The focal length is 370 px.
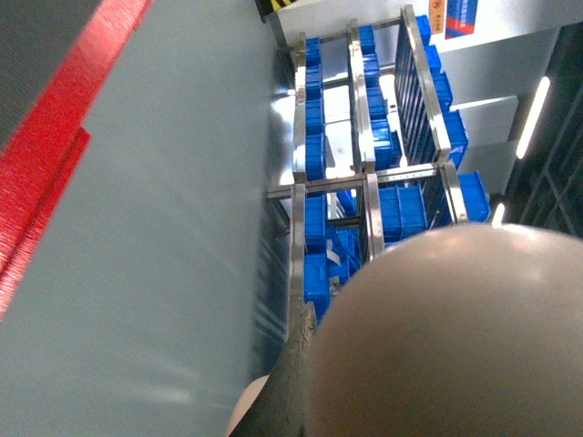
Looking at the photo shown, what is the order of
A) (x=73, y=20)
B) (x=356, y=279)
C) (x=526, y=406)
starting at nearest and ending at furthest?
(x=526, y=406)
(x=356, y=279)
(x=73, y=20)

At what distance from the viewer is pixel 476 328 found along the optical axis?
6.3cm

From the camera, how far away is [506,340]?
0.062 meters

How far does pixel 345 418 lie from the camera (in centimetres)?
6.8

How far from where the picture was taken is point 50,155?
0.211m

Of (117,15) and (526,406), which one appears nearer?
(526,406)

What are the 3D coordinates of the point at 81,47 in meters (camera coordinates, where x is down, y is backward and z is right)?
(-0.121, -0.244, -0.148)

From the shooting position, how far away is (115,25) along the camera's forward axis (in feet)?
0.913

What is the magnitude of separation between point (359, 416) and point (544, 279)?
42 mm

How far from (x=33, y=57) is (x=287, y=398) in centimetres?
24.1

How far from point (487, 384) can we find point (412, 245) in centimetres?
3.2

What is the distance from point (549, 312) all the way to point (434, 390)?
0.024m

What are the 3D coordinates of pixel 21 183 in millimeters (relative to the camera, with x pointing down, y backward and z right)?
(-23, -192, -149)

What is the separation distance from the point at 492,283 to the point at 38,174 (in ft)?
0.757

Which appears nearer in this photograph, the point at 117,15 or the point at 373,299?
the point at 373,299

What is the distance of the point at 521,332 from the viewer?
0.062 meters

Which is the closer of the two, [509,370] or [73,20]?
[509,370]

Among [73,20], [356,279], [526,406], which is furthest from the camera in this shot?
[73,20]

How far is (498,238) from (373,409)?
0.042 m

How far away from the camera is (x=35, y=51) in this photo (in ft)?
0.692

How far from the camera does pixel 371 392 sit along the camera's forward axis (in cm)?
6.6

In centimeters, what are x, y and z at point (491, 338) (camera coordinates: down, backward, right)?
(1.9, -6.2, 3.3)

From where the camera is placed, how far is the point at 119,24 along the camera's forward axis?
0.285m
